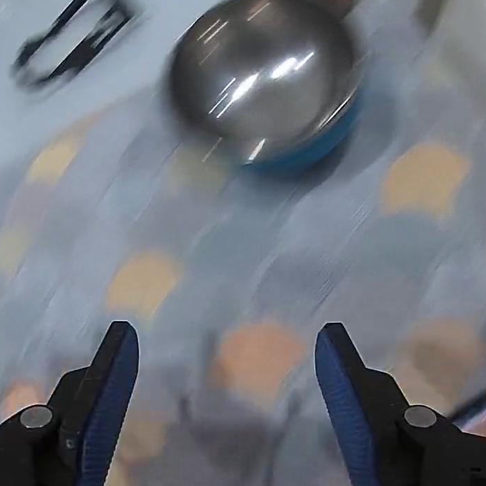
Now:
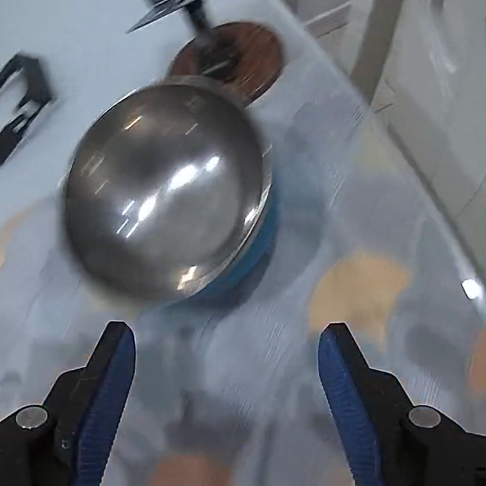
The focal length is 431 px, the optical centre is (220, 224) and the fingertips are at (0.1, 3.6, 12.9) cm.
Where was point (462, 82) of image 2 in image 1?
out of view
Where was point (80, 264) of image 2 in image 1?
[185, 127]
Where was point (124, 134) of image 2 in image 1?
[233, 27]
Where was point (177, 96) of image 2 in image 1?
[281, 3]
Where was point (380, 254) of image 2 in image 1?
[443, 148]
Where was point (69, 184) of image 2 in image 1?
[175, 67]
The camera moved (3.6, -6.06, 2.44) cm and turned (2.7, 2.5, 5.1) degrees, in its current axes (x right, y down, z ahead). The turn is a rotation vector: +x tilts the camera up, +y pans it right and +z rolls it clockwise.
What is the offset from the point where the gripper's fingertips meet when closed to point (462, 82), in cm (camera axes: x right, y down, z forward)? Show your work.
Same point in image 1: out of view, so can't triangulate
Depth by eye ≈ 23.8 cm
Right of the camera ≈ 15.8 cm
Down from the camera ≈ -9.3 cm
From the fingertips = (right, down, depth) - fingertips = (15.8, -9.3, 23.8) - (0.1, 3.6, 12.9) = (15.7, -12.9, 10.9) cm
If I closed now, would that point be between the fingertips? no
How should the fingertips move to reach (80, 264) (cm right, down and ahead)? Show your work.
Same point in image 1: (185, 127)
Lens distortion: small
Without the rotation = (185, 127) rotated by (-2.7, -2.5, -5.1) degrees = (159, 152)
Parallax in y = 152 - 264 = -112 px
Pixels from centre = 152 - 224 = -72 px
Depth = (focal length × move down - pixels from centre × move ahead) / parallax = (431 × (-6.06) - (-72) × 2.44) / (-112) = (-2611.86 - (-175.68)) / (-112) = -2436.18 / (-112) = 21.8 cm
Right of the camera ≈ -7.3 cm
Down from the camera ≈ 2.1 cm
From the fingertips = (right, down, depth) - fingertips = (-7.3, 2.1, 21.8) - (0.1, 3.6, 12.9) = (-7.4, -1.5, 8.9) cm
If I closed now, would that point be between the fingertips? no
